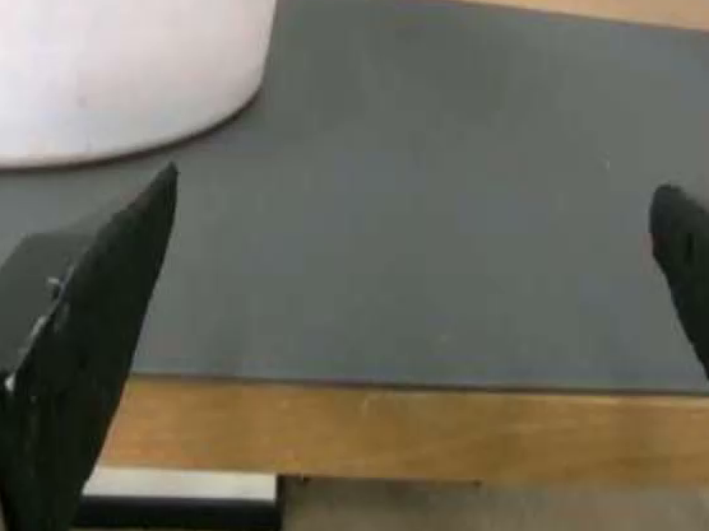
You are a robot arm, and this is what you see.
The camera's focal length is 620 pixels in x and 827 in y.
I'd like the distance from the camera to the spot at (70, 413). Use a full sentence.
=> The depth of the spot at (70, 413) is 92 mm.
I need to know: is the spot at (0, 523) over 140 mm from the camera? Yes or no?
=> no
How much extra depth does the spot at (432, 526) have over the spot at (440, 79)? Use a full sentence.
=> The range offset of the spot at (432, 526) beyond the spot at (440, 79) is 849 mm.
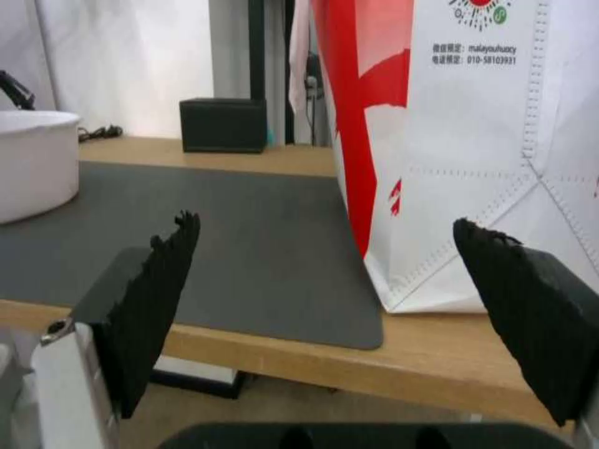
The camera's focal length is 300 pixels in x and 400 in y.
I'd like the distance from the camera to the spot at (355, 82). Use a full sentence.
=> The depth of the spot at (355, 82) is 235 mm.
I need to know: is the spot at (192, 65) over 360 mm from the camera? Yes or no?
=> yes
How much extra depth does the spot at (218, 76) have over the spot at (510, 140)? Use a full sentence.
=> The range offset of the spot at (218, 76) beyond the spot at (510, 140) is 688 mm.
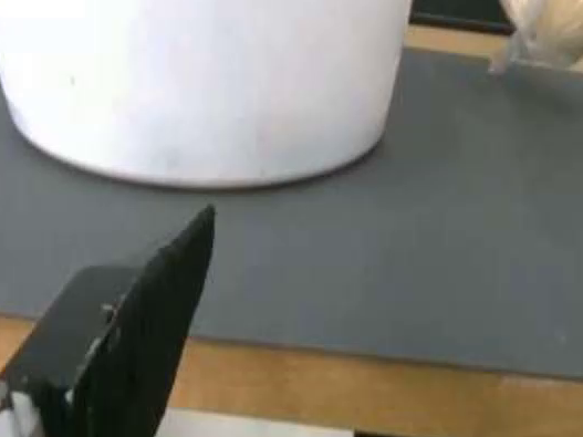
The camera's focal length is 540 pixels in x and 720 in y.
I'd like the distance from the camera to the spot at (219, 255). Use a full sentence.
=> The depth of the spot at (219, 255) is 206 mm.
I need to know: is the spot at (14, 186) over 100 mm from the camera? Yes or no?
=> yes
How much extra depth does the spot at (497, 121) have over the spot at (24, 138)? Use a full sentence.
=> The range offset of the spot at (497, 121) beyond the spot at (24, 138) is 67 mm.
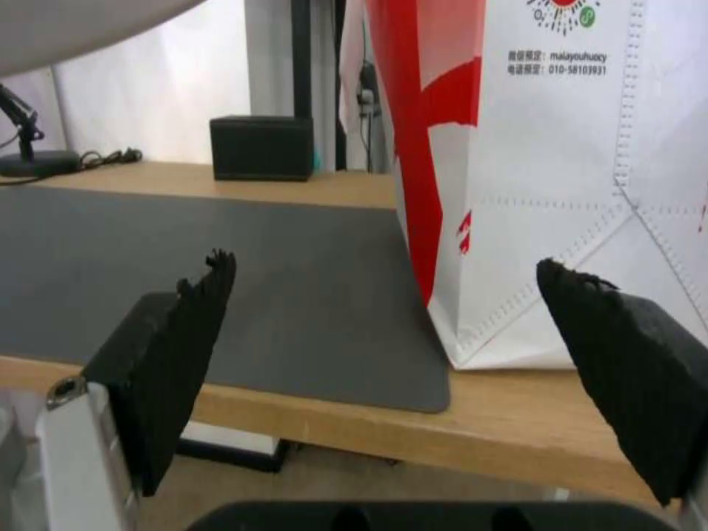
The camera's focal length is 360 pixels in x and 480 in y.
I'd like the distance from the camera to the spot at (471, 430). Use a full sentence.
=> The depth of the spot at (471, 430) is 203 mm.
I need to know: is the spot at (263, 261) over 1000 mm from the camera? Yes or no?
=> no
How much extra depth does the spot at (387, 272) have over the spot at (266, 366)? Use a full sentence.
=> The range offset of the spot at (387, 272) beyond the spot at (266, 366) is 124 mm.
